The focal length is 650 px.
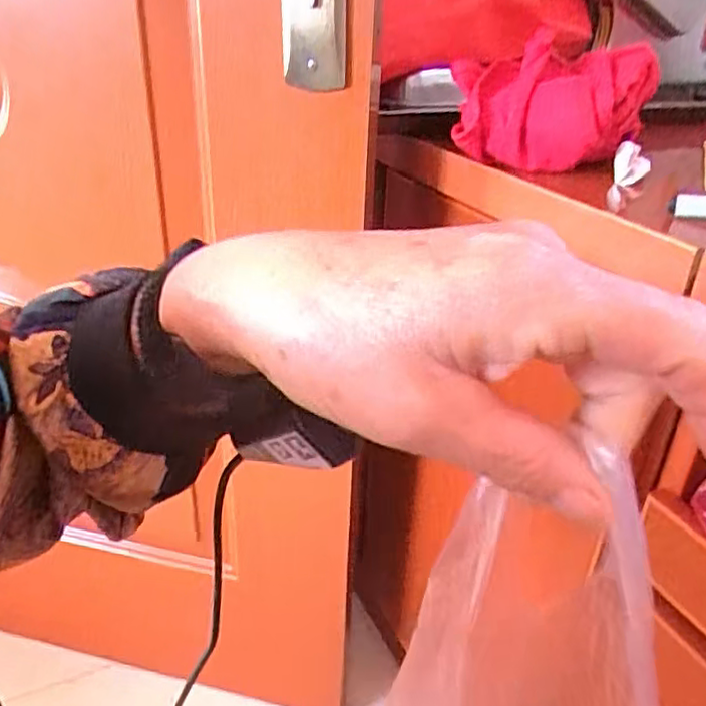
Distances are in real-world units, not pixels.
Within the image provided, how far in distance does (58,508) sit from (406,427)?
0.704ft

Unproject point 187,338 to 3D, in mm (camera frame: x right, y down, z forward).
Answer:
(-59, -5, 230)

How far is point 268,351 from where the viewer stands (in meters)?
0.194

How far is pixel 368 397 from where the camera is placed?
7.06 inches

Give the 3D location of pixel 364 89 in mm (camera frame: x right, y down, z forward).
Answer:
(9, -209, 515)

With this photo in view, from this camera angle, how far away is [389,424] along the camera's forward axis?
0.180 meters

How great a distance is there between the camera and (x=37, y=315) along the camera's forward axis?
298mm

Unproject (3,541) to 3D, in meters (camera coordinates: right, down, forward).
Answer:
(-0.173, 0.093, 0.320)

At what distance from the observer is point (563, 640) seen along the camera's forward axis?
0.274 metres

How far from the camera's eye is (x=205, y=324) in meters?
0.217

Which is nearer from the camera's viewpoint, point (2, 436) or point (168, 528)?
point (2, 436)

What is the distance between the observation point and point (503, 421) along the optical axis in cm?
18.5

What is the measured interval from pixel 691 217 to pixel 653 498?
19.4cm

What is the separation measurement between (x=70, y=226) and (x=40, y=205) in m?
0.037

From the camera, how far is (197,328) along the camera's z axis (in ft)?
0.729

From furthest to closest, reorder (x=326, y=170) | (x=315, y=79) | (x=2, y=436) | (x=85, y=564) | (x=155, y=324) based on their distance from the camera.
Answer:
(x=85, y=564)
(x=326, y=170)
(x=315, y=79)
(x=2, y=436)
(x=155, y=324)

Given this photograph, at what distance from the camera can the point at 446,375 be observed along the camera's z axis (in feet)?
0.582

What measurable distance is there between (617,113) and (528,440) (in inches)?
16.16

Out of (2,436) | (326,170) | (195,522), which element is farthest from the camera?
(195,522)

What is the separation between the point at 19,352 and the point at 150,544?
1.946ft

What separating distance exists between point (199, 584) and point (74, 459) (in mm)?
623

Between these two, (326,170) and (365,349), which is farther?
(326,170)

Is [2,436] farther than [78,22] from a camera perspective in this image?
No
